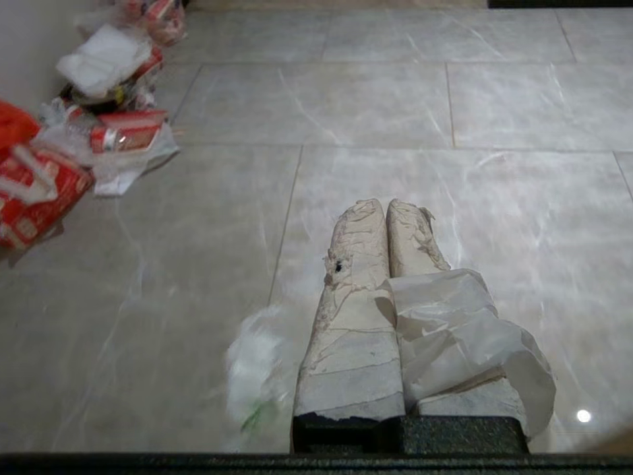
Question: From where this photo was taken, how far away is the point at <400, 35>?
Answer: 1.45 m

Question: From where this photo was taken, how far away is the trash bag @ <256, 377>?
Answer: 0.79 m

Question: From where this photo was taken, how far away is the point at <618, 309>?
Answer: 0.79 m

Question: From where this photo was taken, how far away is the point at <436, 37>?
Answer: 1.43 m

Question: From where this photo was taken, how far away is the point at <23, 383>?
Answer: 0.84 m

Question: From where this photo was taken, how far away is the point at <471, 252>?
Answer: 0.90 m

